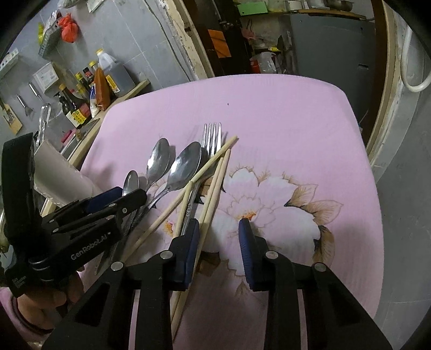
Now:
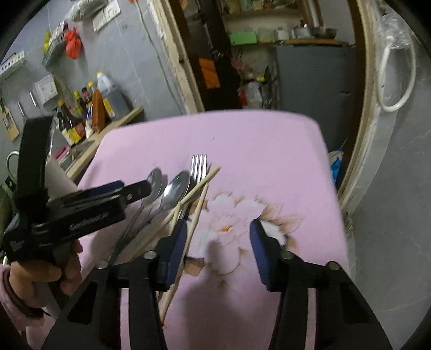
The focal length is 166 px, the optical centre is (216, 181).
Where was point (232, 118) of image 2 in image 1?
[249, 82]
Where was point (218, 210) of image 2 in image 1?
[237, 191]
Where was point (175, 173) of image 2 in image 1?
[184, 145]
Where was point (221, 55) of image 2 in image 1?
[230, 25]
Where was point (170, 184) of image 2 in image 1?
[178, 160]
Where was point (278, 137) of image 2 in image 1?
[305, 105]
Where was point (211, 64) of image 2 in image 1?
[220, 35]
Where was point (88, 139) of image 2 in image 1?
[94, 118]
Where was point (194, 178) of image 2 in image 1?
[207, 151]
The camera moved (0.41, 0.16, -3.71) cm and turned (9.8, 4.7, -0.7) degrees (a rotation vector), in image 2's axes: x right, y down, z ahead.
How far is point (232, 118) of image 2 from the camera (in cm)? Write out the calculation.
Same point in image 1: (249, 82)
Lens distortion: too large to triangulate
Estimated depth ~ 28.0 cm
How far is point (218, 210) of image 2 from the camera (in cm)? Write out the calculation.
Same point in image 1: (237, 191)
Lens distortion: small
Corrected for the turn = (237, 191) rotated by (-9.8, -4.7, 0.7) degrees = (223, 220)
Parallax in y = 220 - 210 = 10 px
Pixels from centre = 220 - 181 = 39 px
Depth = (focal length * move down - pixels from centre * move ahead) / parallax = (166 * 0.16 - 39 * (-3.71)) / 10 = (26.56 - (-144.69)) / 10 = 171.25 / 10 = 17.1 cm
